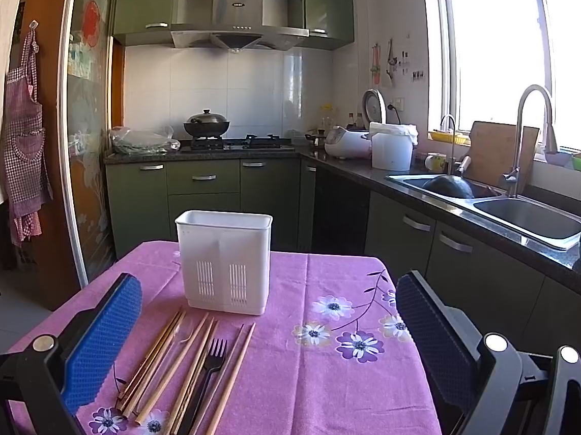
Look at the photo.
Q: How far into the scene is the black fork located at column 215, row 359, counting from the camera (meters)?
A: The z-distance from the camera to the black fork located at column 215, row 359 is 0.376 meters.
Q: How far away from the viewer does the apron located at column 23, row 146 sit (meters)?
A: From the lens, the apron located at column 23, row 146 is about 1.102 meters away.
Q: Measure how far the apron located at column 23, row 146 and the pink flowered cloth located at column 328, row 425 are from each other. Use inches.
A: The actual distance between the apron located at column 23, row 146 and the pink flowered cloth located at column 328, row 425 is close to 59.2 inches.
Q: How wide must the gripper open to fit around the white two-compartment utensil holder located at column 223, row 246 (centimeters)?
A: To fit around the white two-compartment utensil holder located at column 223, row 246, the fingers should spread 13.9 centimeters.
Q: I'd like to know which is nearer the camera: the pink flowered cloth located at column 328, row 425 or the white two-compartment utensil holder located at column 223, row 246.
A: Depth-wise, of the pink flowered cloth located at column 328, row 425 and the white two-compartment utensil holder located at column 223, row 246, the nearer is the pink flowered cloth.
